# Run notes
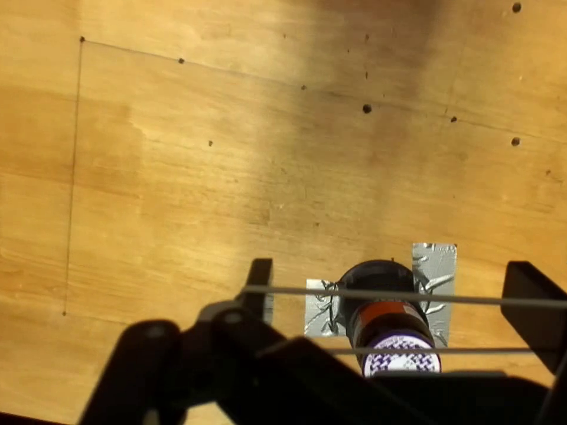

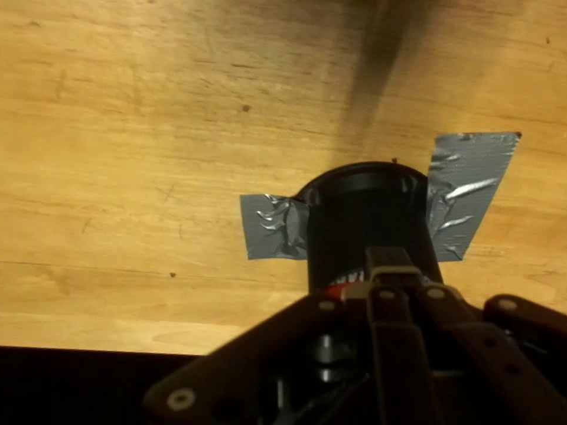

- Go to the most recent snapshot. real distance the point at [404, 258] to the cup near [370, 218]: 0.091 metres.
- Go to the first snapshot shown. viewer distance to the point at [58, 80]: 0.474 metres.
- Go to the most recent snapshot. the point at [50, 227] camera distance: 0.308 metres.
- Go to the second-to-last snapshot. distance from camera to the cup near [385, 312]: 0.385 metres.
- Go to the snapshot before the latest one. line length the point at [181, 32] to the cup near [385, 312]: 0.345 metres.
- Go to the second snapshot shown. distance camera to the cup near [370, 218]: 0.244 metres.
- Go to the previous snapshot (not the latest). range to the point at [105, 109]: 0.476 metres.
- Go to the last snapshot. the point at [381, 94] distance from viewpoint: 0.227 metres.
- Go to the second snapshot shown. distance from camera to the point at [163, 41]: 0.207 metres.
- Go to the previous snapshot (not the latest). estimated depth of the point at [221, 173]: 0.477 metres.
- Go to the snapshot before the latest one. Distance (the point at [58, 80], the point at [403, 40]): 0.363 metres.
